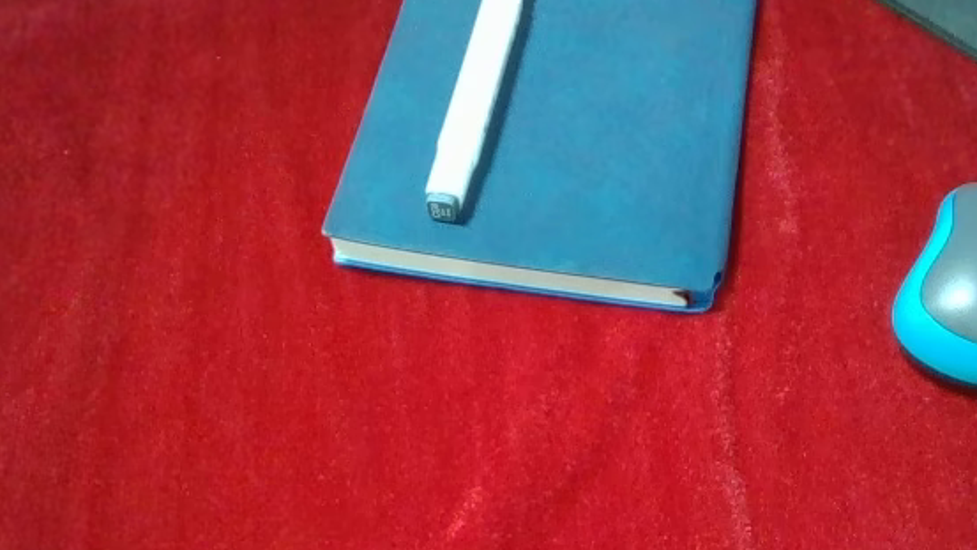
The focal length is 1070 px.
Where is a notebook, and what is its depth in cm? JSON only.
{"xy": [605, 186], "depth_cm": 43.5}
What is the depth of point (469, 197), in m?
0.43
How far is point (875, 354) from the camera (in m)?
0.41
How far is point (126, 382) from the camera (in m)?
0.41
